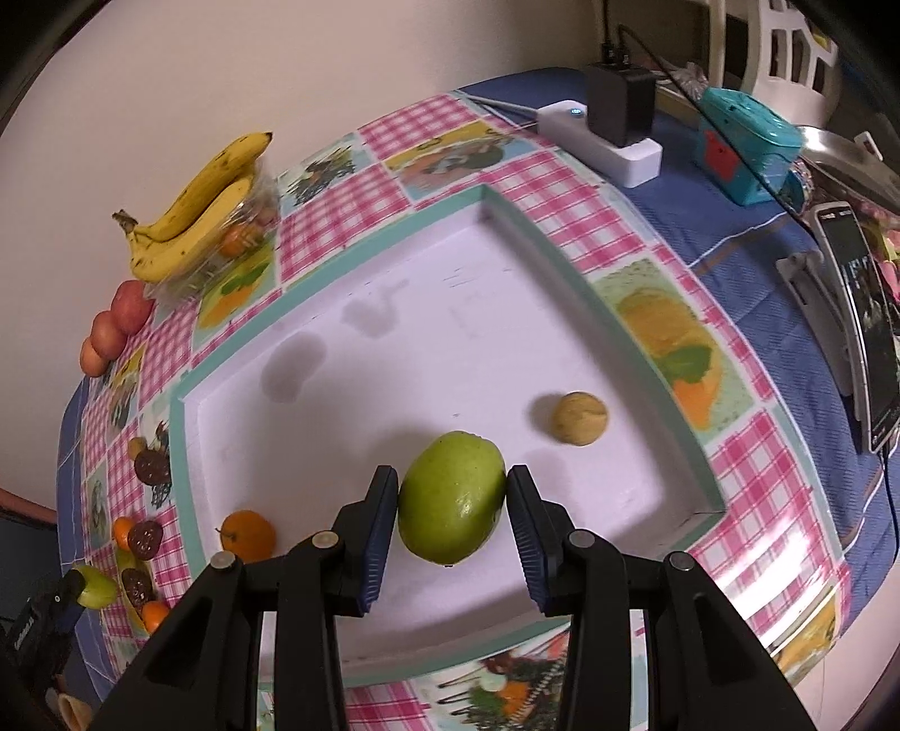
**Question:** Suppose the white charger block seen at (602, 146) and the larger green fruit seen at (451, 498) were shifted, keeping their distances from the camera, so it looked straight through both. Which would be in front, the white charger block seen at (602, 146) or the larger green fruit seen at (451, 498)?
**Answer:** The larger green fruit.

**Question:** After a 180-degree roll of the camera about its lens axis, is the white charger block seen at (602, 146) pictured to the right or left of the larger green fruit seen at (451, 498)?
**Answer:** Left.

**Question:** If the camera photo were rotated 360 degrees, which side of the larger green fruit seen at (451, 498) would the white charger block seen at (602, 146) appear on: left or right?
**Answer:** Right.

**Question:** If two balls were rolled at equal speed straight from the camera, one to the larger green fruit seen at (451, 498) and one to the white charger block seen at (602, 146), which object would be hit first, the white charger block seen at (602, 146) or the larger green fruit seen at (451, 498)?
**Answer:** The larger green fruit.

